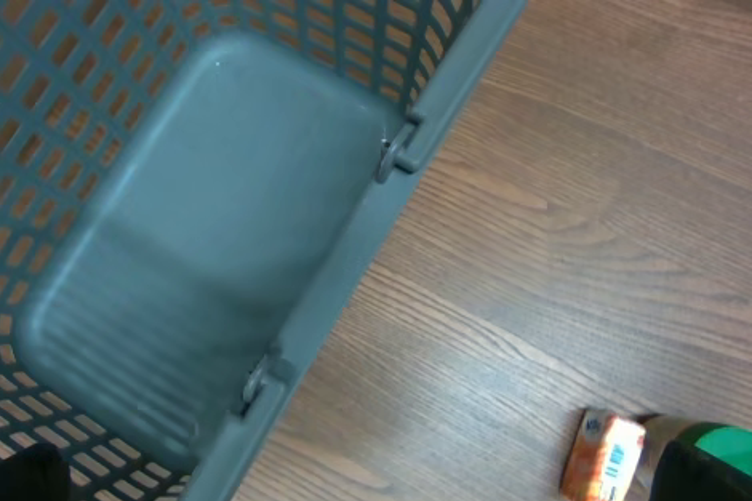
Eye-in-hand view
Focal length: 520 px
the basket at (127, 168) distance (gripper tips): 44.0 cm
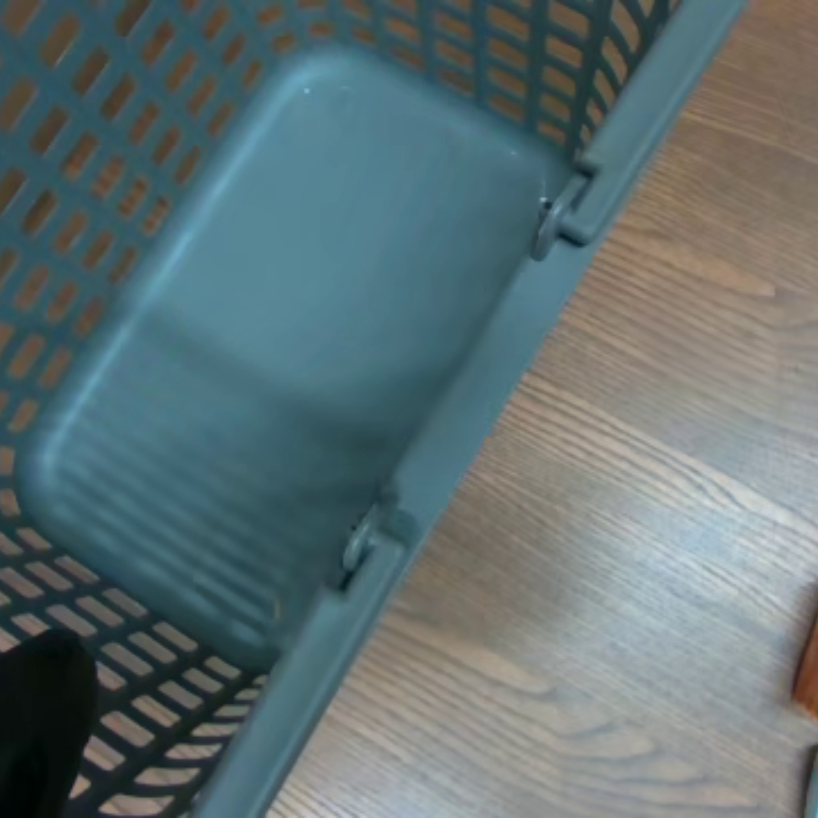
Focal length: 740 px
the grey basket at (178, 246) distance (gripper tips): 44.0 cm
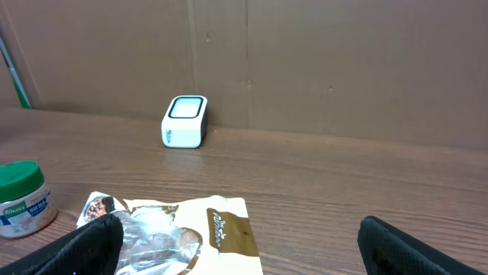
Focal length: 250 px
the green-lidded jar distance (gripper tips): 36.5 cm
